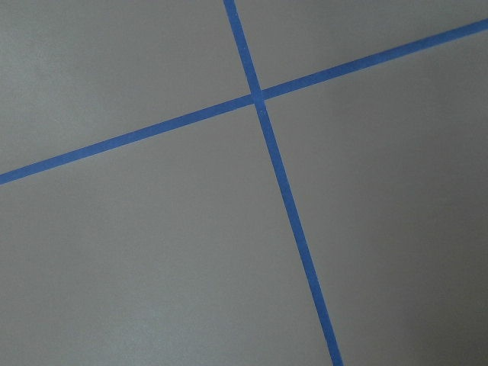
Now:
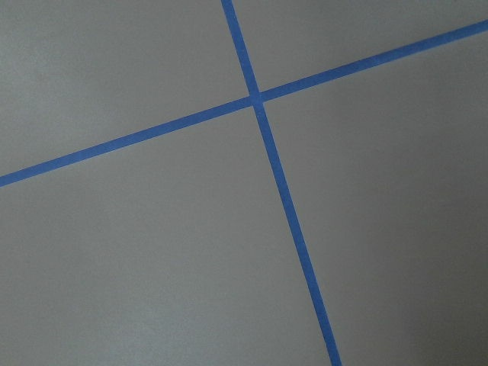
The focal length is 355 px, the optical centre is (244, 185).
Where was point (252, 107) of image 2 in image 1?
[253, 105]
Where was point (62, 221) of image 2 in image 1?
[63, 219]
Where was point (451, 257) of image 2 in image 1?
[453, 255]
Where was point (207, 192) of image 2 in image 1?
[207, 190]
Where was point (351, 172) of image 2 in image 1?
[353, 170]
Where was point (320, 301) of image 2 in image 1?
[321, 300]
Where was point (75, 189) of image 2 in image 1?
[76, 187]
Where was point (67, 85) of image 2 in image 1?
[68, 82]
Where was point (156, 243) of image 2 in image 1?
[157, 241]
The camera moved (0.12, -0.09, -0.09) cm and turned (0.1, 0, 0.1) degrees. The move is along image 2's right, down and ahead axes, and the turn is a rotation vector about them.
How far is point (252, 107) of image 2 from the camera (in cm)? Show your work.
Match in image 1: (253, 105)
Lens distortion: small
Corrected for the turn = (253, 105) rotated by (-0.1, 0, -0.1) degrees = (253, 106)
Disparity in x = 253 - 252 = 1 px, too small to triangulate
Depth by eye ~ 34.8 cm
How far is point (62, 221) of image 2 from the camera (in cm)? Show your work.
Match in image 1: (63, 219)
Lens distortion: small
Corrected for the turn = (63, 219) rotated by (-0.1, 0, -0.1) degrees = (63, 220)
Disparity in x = 63 - 62 = 1 px, too small to triangulate
Depth by eye ~ 36.6 cm
